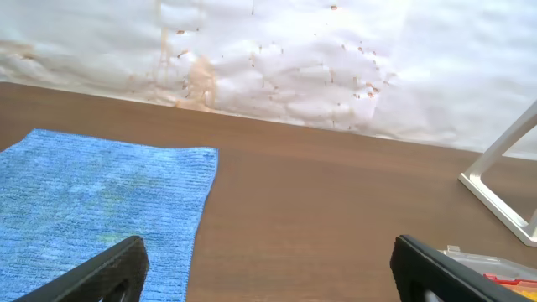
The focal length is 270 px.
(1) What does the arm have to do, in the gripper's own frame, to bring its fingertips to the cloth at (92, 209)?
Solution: left by 211 mm / down by 128 mm / forward by 170 mm
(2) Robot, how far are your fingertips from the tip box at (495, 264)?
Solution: 392 mm
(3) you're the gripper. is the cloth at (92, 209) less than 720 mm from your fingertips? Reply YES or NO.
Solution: YES
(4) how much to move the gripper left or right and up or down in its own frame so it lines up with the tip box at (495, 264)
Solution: right by 279 mm / down by 202 mm
